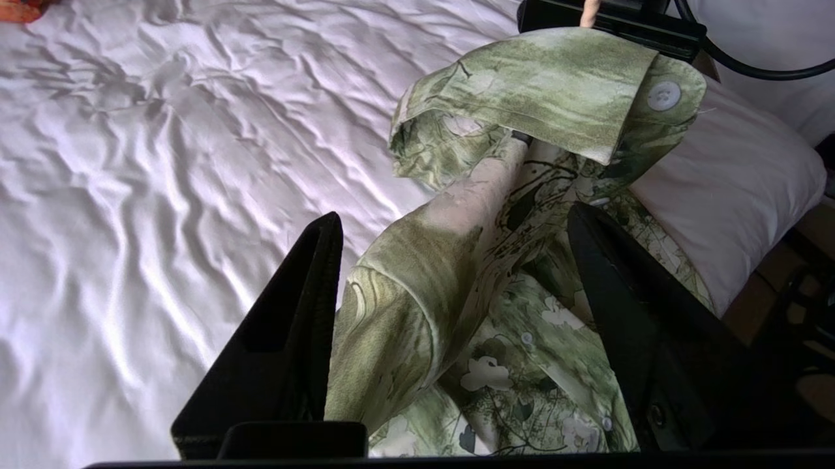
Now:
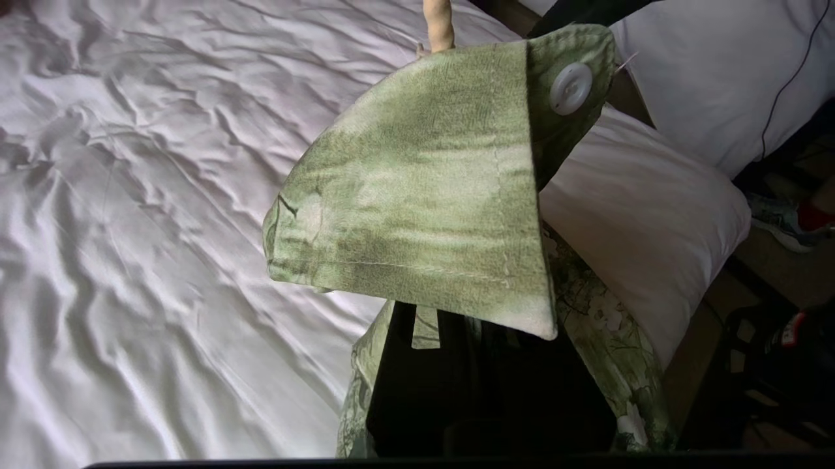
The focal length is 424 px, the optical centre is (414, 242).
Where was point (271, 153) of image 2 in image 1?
[349, 97]
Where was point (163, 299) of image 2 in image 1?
[258, 219]
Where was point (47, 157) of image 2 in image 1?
[159, 96]
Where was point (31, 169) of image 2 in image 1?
[149, 104]
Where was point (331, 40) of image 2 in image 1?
out of view
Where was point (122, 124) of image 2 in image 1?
[220, 68]
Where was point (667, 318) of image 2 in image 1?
[725, 269]
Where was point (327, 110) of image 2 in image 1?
[401, 59]
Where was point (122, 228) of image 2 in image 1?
[223, 157]
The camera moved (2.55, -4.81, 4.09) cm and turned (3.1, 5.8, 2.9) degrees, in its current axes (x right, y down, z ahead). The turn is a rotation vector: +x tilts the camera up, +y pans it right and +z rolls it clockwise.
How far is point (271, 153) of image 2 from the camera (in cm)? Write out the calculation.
Same point in image 1: (349, 97)
Lens distortion: small
Corrected for the turn = (349, 97) rotated by (-3.1, -5.8, -2.9) degrees = (299, 124)
Parallax in y = 124 − 153 = -29 px
Pixels from centre = 124 − 242 = -118 px
Depth = (focal length × move down − pixels from centre × move ahead) ÷ parallax = (424 × (-4.81) − (-118) × 4.09) ÷ (-29) = (-2039.44 − (-482.62)) ÷ (-29) = -1556.82 ÷ (-29) = 53.7 cm
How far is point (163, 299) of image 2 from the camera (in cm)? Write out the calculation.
Same point in image 1: (258, 219)
Lens distortion: small
Corrected for the turn = (258, 219) rotated by (-3.1, -5.8, -2.9) degrees = (207, 251)
Parallax in y = 251 − 299 = -48 px
Pixels from centre = 251 − 242 = 9 px
Depth = (focal length × move down − pixels from centre × move ahead) ÷ parallax = (424 × (-4.81) − 9 × 4.09) ÷ (-48) = (-2039.44 − 36.81) ÷ (-48) = -2076.25 ÷ (-48) = 43.3 cm
